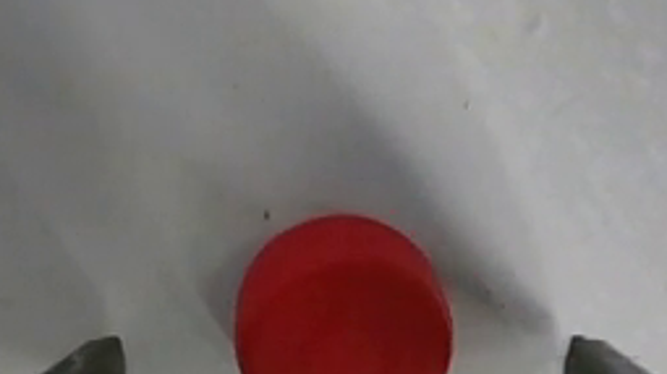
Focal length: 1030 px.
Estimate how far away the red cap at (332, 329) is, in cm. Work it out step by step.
Actual size ≈ 3.0 cm
Edges: (236, 329), (451, 329)
Apparent size = 451 - 236 = 215 px
Depth = focal length · actual size / apparent size = 1030 · 3.0 / 215 = 14.4 cm
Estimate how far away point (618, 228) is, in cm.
15.3
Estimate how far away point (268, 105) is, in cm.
14.3
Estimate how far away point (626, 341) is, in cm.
15.9
